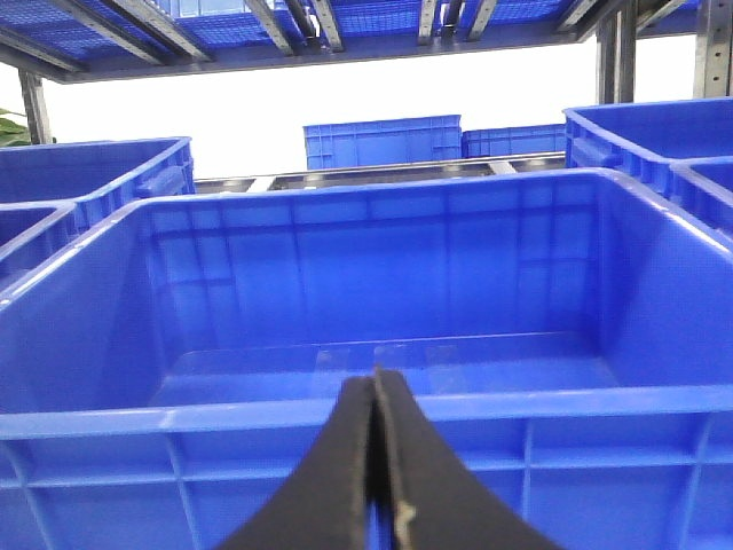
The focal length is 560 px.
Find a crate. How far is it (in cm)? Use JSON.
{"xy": [431, 138], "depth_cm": 153.6}
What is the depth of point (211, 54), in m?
2.055
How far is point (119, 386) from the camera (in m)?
0.445
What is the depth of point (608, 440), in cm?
21.6
